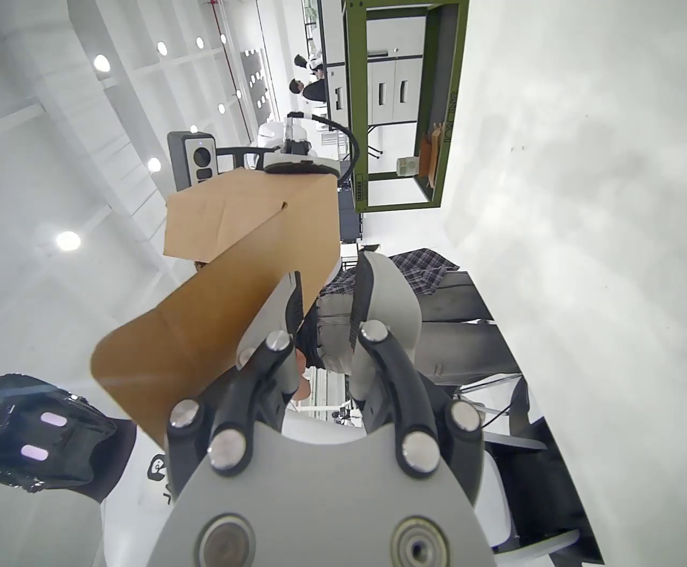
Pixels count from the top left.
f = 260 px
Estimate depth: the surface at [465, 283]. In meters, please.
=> 0.771
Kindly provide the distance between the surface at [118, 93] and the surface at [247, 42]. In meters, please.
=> 3.206
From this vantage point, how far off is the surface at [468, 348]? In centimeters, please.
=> 72.1
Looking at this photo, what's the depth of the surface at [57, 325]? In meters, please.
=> 3.084
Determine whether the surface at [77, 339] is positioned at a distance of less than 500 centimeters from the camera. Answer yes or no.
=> Yes
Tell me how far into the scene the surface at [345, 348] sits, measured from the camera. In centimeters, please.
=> 75.7
